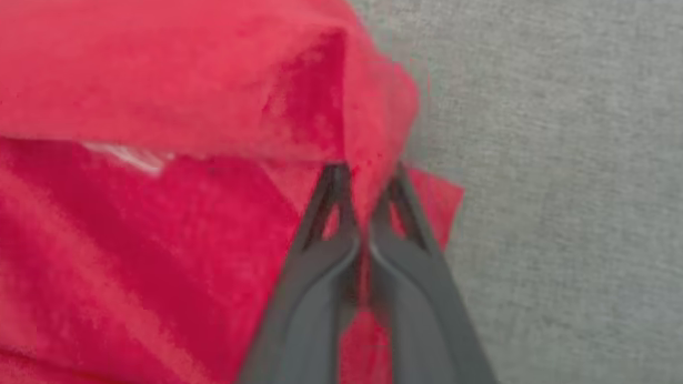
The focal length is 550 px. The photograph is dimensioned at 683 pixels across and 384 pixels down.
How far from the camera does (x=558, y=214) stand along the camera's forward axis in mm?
168

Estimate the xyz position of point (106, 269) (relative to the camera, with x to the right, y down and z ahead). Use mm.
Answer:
(-71, 23, 168)

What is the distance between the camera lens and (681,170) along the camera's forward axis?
0.555 ft

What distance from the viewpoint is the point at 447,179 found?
0.559 ft

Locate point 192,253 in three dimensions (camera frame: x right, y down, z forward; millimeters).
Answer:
(-45, 18, 168)

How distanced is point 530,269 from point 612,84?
6.7 cm

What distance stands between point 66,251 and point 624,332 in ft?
0.558

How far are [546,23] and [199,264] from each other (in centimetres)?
13.8

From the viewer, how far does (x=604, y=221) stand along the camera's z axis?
16.8 centimetres

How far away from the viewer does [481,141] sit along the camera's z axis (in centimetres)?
17.2

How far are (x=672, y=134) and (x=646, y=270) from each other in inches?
1.76

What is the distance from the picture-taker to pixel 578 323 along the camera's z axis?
164 millimetres

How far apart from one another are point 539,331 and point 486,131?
62 mm

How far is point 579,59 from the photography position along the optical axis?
0.576ft

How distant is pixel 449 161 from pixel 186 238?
0.278ft

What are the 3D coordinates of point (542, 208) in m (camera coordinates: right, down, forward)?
(0.062, 0.005, 0.169)

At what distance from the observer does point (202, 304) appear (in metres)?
0.166

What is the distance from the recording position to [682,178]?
16.9 centimetres
